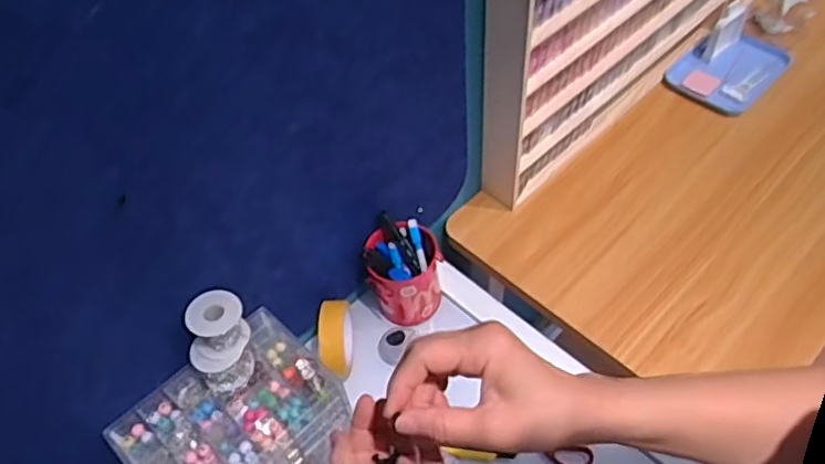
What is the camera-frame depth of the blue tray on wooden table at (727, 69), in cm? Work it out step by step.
Edges: (664, 79), (791, 58)
True size across the line of sight ≈ 22.1 cm
Apparent size = √((791 - 664)² + (79 - 58)²) = 129 px
Focal length ≈ 670 px
Depth = focal length × true size / apparent size = 670 × 22.1 / 129 = 114.8 cm
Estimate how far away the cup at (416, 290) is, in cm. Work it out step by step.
Edges: (420, 227), (420, 324)
True size across the line of sight ≈ 12.8 cm
Apparent size = 324 - 227 = 97 px
Depth = focal length × true size / apparent size = 670 × 12.8 / 97 = 88.4 cm
